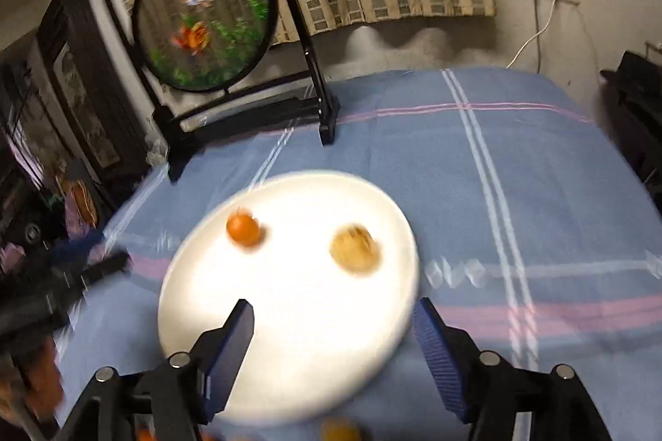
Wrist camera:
3D dist the white plate at (293,345) to the yellow-brown fruit at (354,249) (centimeters) ... 9
greater camera distance (the white plate, the black stand) ... black stand
width (the orange) (centimeters) ... 5
closer: the orange or the yellow-brown fruit ... yellow-brown fruit
